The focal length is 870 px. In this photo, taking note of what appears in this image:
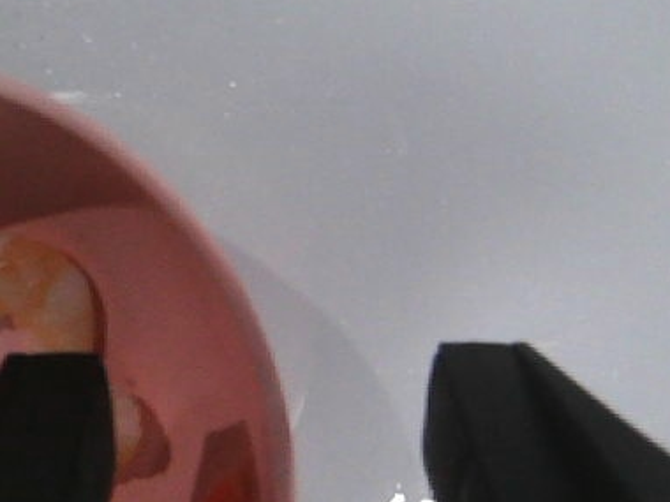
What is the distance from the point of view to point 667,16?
0.186m

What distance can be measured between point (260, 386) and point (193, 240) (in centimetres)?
3.1

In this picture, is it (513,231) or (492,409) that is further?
(513,231)

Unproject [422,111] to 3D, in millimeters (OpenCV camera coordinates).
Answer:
(19, -30, 187)

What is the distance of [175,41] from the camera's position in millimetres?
182

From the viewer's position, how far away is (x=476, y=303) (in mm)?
192

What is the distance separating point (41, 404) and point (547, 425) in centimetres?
5.5

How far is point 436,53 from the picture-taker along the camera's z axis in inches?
7.33

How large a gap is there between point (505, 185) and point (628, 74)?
0.112 ft

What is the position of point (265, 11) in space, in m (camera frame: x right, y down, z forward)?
(-0.015, -0.052, 0.183)

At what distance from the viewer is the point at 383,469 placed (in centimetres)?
19.5

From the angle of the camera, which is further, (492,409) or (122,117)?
(122,117)

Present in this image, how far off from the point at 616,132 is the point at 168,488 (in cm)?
11.8

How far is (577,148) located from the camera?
0.189 meters

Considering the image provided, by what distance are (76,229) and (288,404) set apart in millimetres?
60

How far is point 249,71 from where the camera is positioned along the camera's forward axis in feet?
0.604

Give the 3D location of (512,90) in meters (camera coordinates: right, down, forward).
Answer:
(0.037, -0.034, 0.187)

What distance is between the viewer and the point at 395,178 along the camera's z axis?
189 mm

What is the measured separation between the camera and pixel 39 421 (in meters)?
0.095
